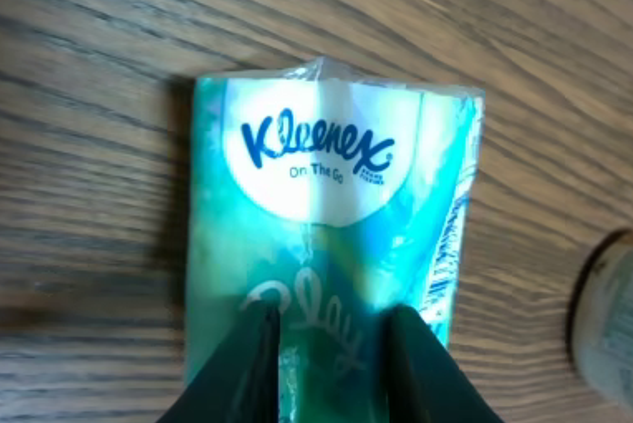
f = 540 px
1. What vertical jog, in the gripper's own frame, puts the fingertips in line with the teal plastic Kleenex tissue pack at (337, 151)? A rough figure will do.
The TCP, moving up or down in gripper coordinates to center on the teal plastic Kleenex tissue pack at (337, 151), needs to go 3 cm up.
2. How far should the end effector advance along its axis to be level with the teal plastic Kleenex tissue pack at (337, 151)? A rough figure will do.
The teal plastic Kleenex tissue pack at (337, 151) is 1 cm ahead.
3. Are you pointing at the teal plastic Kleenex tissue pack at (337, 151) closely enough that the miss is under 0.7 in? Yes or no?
No.
